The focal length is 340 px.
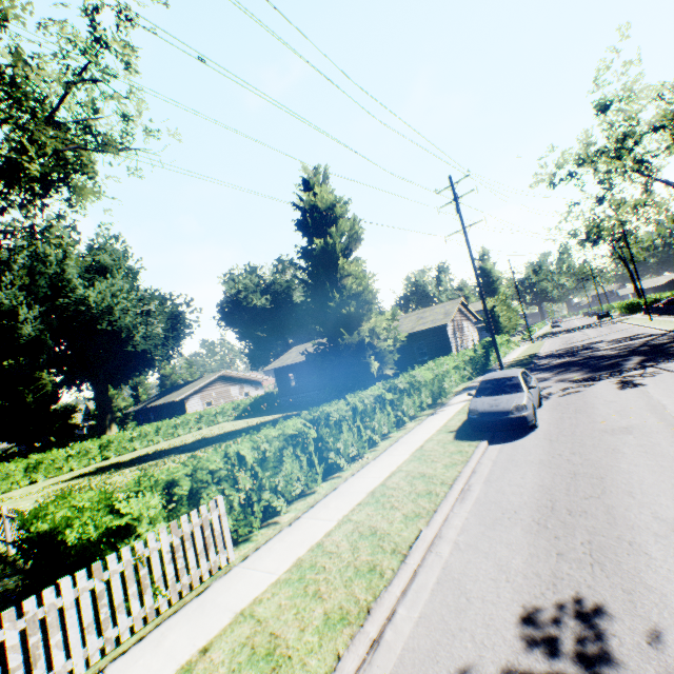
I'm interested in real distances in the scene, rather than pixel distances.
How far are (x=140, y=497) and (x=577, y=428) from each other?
35.9 feet

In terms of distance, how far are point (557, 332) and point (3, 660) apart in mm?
71300

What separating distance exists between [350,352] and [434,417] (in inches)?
483

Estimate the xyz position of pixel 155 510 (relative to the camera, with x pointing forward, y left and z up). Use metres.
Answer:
(5.82, 3.14, -2.99)

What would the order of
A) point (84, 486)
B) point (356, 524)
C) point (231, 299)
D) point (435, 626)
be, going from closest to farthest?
point (435, 626) → point (356, 524) → point (84, 486) → point (231, 299)

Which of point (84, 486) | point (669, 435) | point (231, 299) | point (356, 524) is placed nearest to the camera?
point (356, 524)

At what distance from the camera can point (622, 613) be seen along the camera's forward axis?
3.65 m

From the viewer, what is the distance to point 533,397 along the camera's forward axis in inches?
439

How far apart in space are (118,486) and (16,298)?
2615 centimetres

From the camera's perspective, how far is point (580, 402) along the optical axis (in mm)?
12102

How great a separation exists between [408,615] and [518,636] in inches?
50.8

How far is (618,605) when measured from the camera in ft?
12.3

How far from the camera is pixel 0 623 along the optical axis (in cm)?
637

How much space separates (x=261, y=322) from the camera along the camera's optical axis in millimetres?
51625

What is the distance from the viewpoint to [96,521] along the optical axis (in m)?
5.27

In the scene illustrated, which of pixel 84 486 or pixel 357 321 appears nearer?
pixel 84 486

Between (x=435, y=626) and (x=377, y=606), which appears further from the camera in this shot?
(x=377, y=606)

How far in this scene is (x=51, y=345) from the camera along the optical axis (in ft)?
101

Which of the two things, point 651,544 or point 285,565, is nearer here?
point 651,544

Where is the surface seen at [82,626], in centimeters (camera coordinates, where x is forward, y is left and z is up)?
(570, 430, -489)

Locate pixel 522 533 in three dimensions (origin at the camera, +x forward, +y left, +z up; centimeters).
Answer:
(544, -300, -317)

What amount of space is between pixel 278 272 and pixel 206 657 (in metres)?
56.9

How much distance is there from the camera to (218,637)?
14.9 feet
